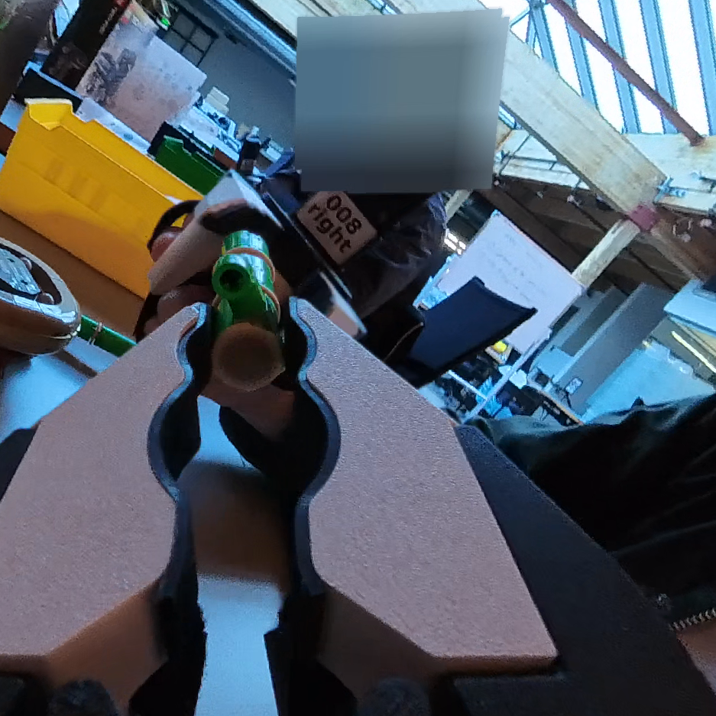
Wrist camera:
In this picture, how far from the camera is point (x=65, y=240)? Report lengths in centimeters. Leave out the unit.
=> 56.6
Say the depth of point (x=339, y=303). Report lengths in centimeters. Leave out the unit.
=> 25.7
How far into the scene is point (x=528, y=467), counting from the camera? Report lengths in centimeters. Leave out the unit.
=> 50.0
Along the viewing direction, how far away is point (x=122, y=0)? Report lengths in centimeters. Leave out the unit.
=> 115.4
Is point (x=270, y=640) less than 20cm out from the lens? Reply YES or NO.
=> NO
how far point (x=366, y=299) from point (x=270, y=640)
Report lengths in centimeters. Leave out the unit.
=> 19.9
